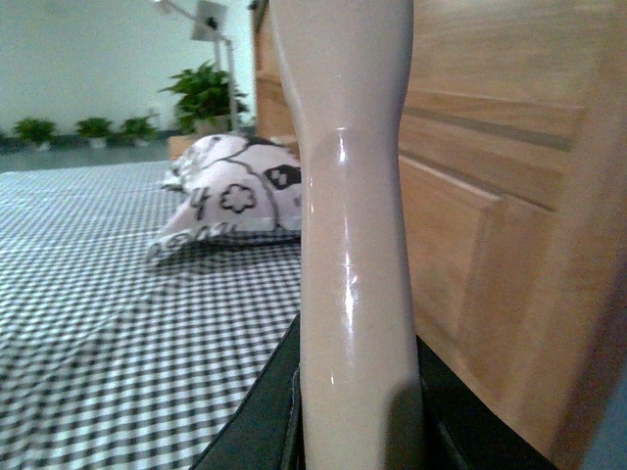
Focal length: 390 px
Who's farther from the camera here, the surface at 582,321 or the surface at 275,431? The surface at 582,321 is deeper.
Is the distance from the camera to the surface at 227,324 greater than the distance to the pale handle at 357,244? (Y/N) Y
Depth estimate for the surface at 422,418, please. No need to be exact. It's roughly 3 in from the lens.
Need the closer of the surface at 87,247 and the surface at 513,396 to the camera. The surface at 513,396, it seems.
